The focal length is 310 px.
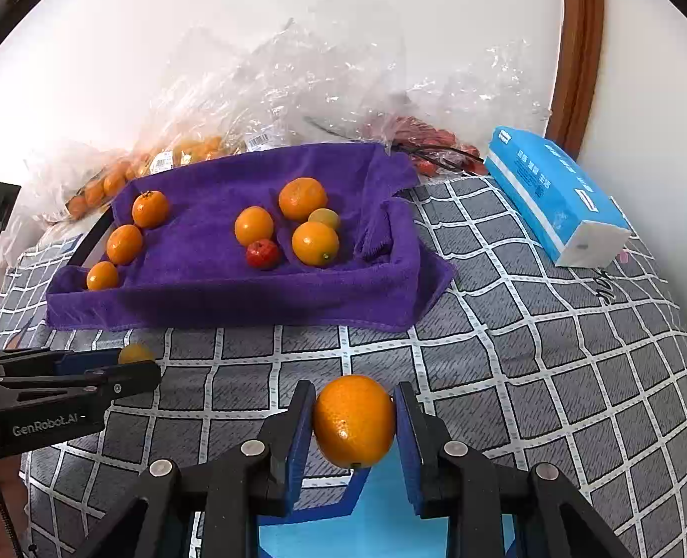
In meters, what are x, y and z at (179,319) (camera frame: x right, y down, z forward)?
(-0.115, 0.026, 0.193)

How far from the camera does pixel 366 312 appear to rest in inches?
7.18

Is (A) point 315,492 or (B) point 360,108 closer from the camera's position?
(A) point 315,492

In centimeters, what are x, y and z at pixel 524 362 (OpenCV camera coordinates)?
(10.9, 4.8, 15.7)

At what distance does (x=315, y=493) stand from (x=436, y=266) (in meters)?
0.161

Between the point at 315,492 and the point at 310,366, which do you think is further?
the point at 310,366

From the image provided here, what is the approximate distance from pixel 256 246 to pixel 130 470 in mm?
180

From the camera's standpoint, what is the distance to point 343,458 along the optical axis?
94 millimetres

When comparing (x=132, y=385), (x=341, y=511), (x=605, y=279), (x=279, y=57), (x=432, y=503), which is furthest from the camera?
(x=279, y=57)

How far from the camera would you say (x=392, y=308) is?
179 millimetres

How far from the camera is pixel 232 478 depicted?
0.060 metres

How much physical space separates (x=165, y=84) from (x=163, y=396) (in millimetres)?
408

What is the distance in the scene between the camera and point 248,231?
0.764 feet

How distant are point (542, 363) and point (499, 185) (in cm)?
20.3

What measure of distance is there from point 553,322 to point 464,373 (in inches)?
3.09

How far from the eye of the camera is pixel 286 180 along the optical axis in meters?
0.309

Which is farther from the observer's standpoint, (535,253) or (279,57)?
(279,57)

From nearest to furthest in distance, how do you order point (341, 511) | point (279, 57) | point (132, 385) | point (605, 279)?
point (341, 511), point (132, 385), point (605, 279), point (279, 57)

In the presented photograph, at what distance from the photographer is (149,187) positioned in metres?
0.326

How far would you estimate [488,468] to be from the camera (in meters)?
0.061

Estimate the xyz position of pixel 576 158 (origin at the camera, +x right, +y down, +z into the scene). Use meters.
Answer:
(0.417, -0.235, 0.412)

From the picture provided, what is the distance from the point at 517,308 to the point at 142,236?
1.098ft

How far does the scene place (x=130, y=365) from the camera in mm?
139
